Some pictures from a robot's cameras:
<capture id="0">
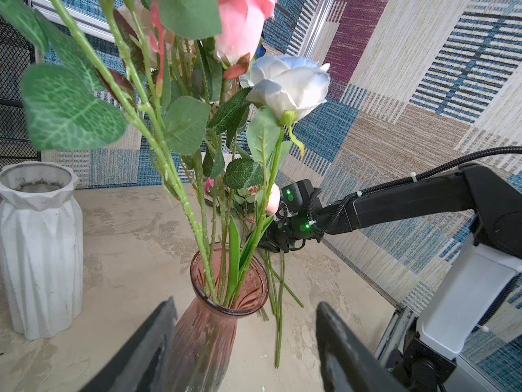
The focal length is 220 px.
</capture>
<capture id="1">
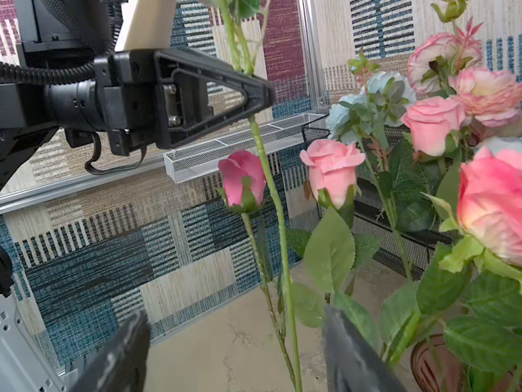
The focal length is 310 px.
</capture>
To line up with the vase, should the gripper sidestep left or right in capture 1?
right
